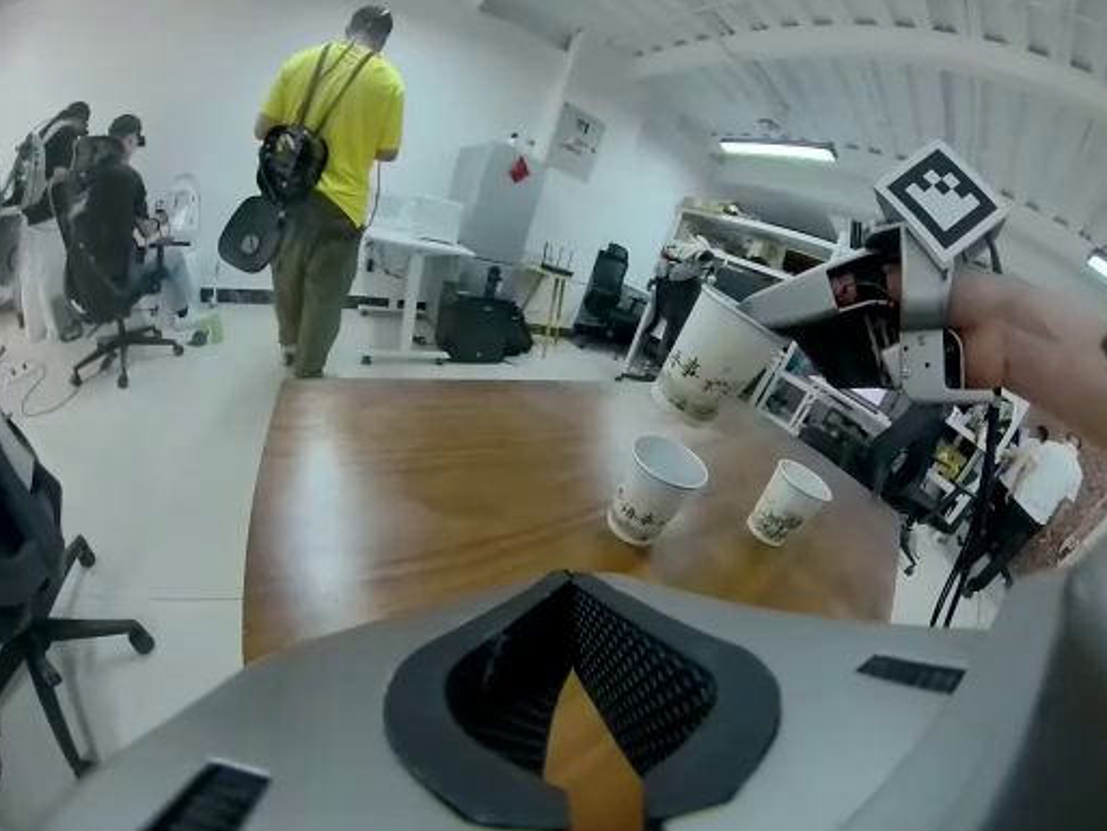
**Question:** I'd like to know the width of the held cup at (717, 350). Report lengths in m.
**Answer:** 0.060 m

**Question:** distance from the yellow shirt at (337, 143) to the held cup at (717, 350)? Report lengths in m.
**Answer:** 1.465 m

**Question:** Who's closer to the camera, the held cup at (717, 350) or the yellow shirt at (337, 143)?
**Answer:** the held cup

